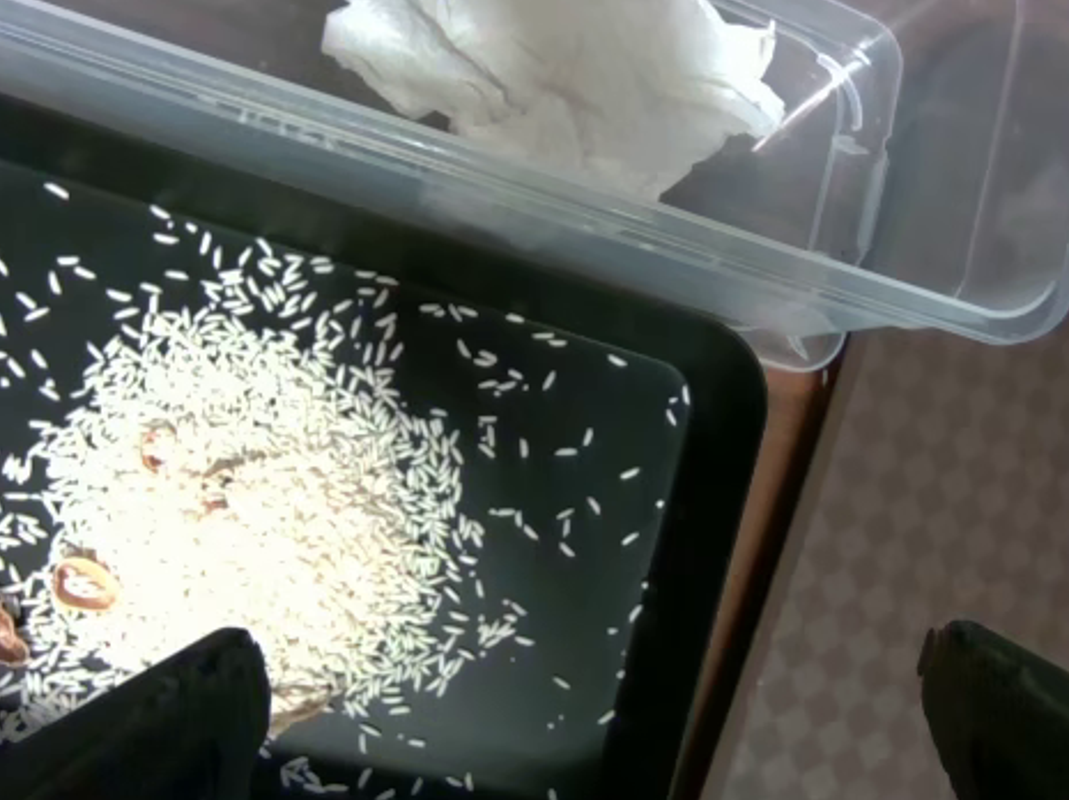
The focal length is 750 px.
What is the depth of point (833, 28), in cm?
27.8
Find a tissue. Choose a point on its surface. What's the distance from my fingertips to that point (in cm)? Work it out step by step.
Where the fingertips would meet: at (581, 666), depth: about 9.5 cm
Tissue: at (596, 79), depth: about 23.5 cm
Ahead = object depth - fingertip depth = 23.5 - 9.5 = 14.0 cm
Right of the fingertips: about 0.3 cm
Down from the fingertips: about -13.6 cm
Total distance = sqrt(ahead^2 + right^2 + down^2) = sqrt(14.0^2 + 0.3^2 + (-13.6)^2) = 19.5 cm
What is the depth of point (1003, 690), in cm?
7.3
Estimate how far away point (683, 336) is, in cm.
24.8
